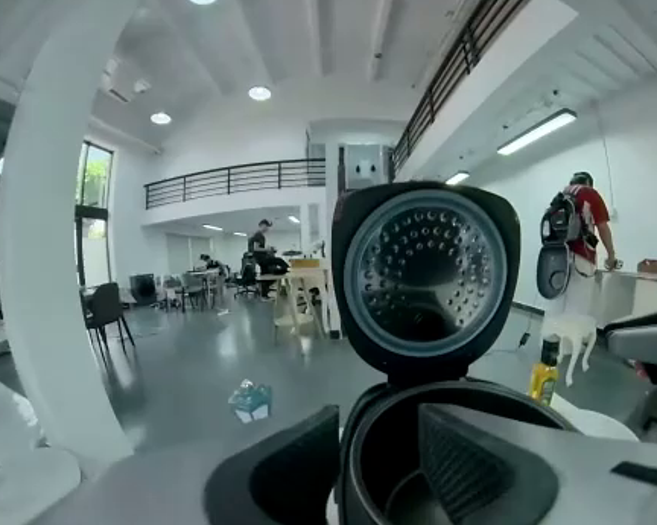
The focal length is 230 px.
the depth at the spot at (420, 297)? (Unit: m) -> 0.293 metres.
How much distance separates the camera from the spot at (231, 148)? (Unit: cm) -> 589.5 centimetres.
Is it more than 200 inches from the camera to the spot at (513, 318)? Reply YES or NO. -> NO.
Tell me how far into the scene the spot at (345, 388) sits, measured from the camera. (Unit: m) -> 1.488 metres.
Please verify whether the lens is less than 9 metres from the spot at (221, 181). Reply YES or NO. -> YES.
